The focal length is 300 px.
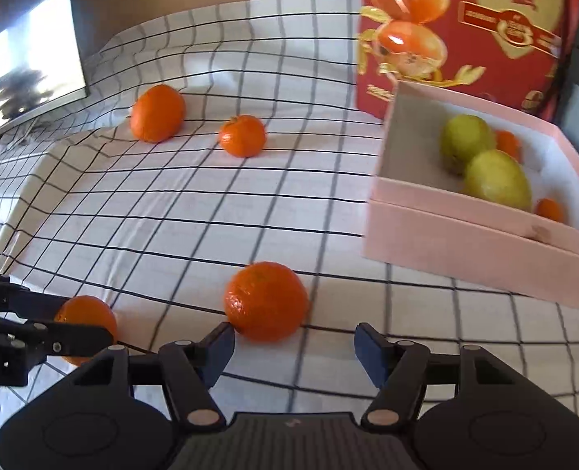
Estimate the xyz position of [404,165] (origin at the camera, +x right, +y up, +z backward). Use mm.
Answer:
(110, 68, -273)

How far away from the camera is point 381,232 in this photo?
185 mm

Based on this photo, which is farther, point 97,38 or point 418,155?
point 97,38

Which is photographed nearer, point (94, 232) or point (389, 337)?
point (389, 337)

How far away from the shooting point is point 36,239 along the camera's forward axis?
266 mm

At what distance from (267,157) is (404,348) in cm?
25.8

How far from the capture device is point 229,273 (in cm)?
20.9

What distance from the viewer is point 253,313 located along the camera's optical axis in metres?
0.150

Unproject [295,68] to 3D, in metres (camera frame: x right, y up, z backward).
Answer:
(0.007, 0.224, -0.367)

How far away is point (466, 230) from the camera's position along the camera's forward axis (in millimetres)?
157

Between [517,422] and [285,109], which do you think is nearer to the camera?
[517,422]

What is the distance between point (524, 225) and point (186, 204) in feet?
0.868

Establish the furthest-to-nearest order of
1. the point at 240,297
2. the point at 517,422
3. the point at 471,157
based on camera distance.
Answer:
the point at 471,157, the point at 240,297, the point at 517,422

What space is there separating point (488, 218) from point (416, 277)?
0.066 meters

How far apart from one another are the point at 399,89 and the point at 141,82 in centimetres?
38.8

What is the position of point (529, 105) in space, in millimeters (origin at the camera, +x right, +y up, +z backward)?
(264, 150, -237)

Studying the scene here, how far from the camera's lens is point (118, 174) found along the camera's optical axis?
12.95 inches

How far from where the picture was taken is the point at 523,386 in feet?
0.173

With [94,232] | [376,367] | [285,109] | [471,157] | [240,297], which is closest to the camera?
[376,367]

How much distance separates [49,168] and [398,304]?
0.450 meters

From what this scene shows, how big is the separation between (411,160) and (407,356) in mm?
241

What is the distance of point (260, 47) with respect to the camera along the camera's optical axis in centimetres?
37.9

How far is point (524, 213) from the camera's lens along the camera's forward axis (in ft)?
0.438
